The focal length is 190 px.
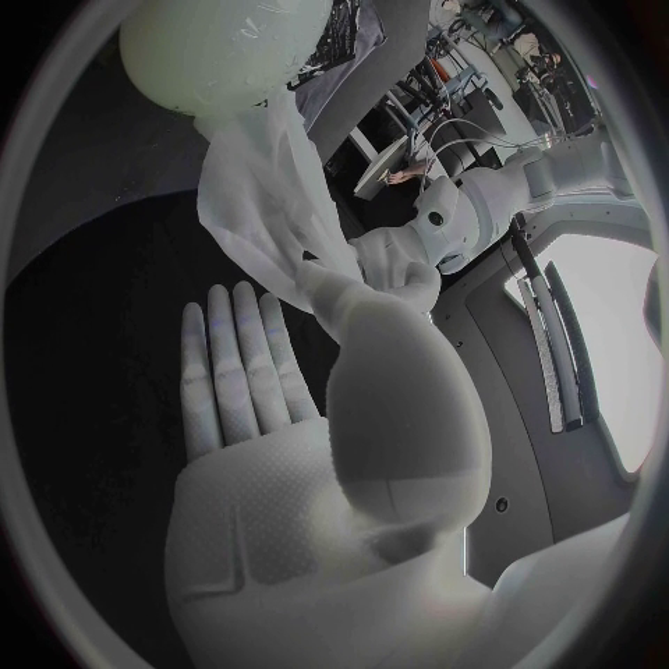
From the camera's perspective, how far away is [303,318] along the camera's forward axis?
0.826 m

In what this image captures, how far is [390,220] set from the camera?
2.303 meters

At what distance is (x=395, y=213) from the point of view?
225.3cm

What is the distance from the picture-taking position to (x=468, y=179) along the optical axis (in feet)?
0.660
